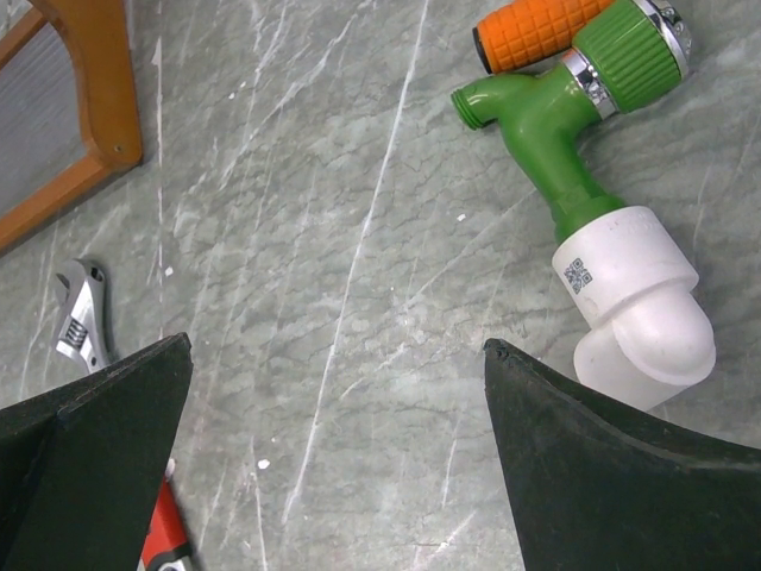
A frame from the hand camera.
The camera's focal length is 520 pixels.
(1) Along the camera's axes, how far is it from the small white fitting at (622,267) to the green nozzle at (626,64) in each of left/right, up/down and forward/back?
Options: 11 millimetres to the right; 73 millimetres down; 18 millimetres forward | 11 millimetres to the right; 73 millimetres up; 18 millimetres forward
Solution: 11 millimetres to the right; 73 millimetres up; 18 millimetres forward
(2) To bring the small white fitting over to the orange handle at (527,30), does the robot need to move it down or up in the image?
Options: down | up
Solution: up
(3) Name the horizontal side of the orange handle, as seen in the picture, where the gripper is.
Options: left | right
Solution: left
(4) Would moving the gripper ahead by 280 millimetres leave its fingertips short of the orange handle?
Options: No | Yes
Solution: No
